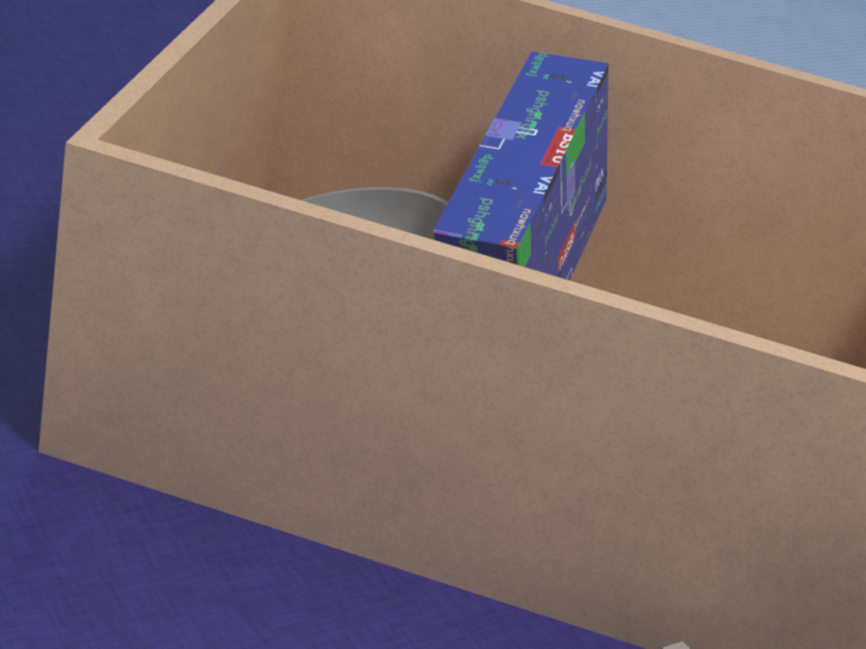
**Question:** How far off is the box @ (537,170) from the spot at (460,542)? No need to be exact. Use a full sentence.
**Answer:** The box @ (537,170) lies at a distance from the spot at (460,542) of about 19 centimeters.

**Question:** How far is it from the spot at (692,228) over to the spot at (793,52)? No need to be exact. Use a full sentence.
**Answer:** The distance from the spot at (692,228) to the spot at (793,52) is 267 centimeters.

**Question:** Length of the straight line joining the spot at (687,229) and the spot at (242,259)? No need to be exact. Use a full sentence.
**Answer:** distance from the spot at (687,229) to the spot at (242,259) is roughly 35 centimeters

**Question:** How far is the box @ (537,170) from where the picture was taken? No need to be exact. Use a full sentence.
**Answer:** The depth of the box @ (537,170) is 97 centimeters.

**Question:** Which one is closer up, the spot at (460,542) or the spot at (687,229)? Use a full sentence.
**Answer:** Out of the spot at (460,542) and the spot at (687,229), closest to the camera is the spot at (460,542).

